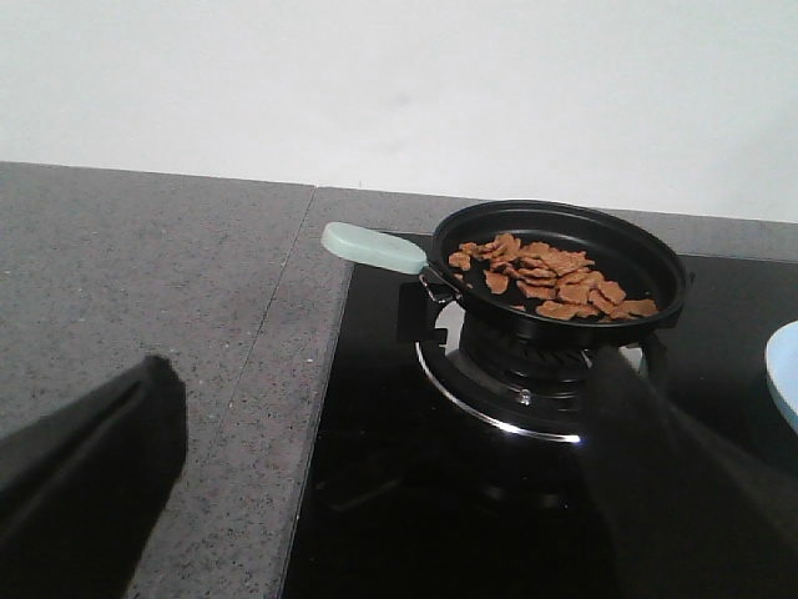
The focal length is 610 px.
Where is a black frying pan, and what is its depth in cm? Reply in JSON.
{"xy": [632, 258], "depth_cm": 44.7}
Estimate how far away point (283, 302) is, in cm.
49.6
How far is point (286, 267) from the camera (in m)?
0.541
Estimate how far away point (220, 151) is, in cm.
67.2
